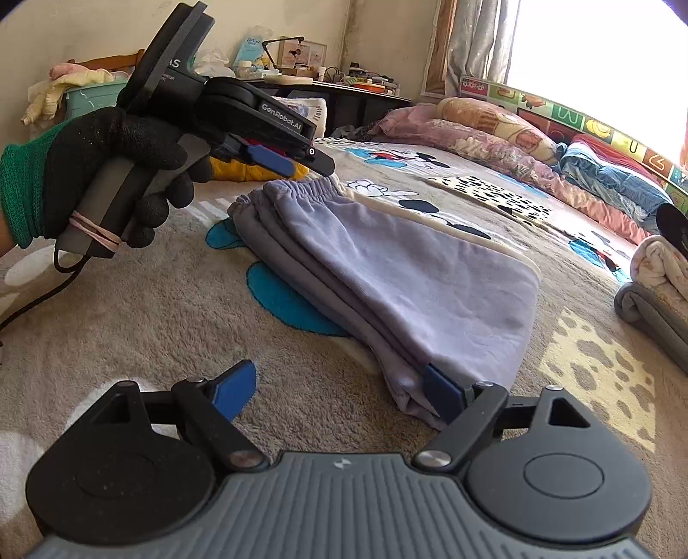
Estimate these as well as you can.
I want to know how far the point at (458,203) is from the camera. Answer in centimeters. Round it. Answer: approximately 52cm
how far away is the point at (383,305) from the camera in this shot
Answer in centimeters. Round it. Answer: approximately 19cm
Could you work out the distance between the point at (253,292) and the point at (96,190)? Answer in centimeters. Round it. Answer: approximately 13cm
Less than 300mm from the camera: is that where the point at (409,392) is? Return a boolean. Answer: true
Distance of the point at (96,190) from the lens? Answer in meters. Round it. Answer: approximately 0.15m
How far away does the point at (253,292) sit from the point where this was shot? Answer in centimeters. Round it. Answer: approximately 22cm
